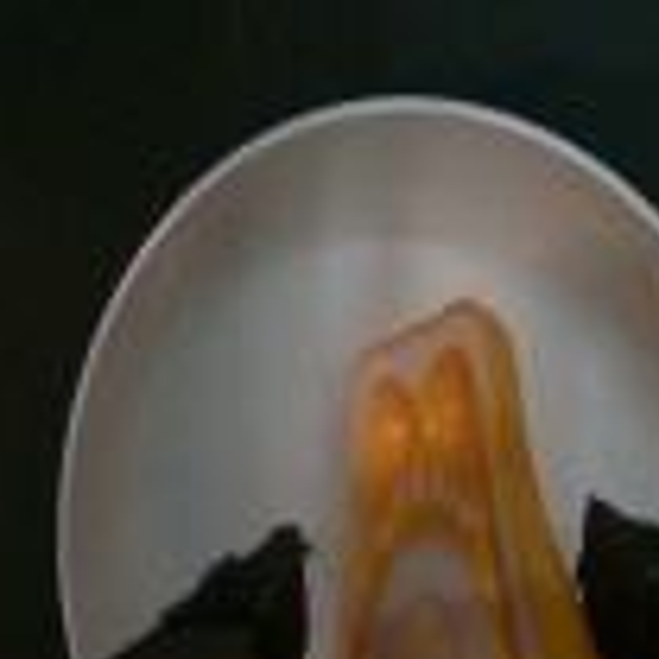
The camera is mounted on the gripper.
Question: i need the depth for pixel 47,307
Use m. Just the number.
Answer: 0.186

Question: What is the depth separation between pixel 624,3 and pixel 9,427, the farther of the two in m? Just the number.
Answer: 0.030

Question: depth of pixel 478,66
Use m. Just the number.
Answer: 0.165

Question: What's the depth to pixel 47,174 in m? Just the number.
Answer: 0.183

Question: Between pixel 478,66 and pixel 9,427, how far is it in m? Just the number.
Answer: 0.099

Question: Camera-to-pixel 85,60 range in m? Just the number.
Answer: 0.180

Question: Estimate depth: pixel 41,205. Use m. Just the number.
Answer: 0.184

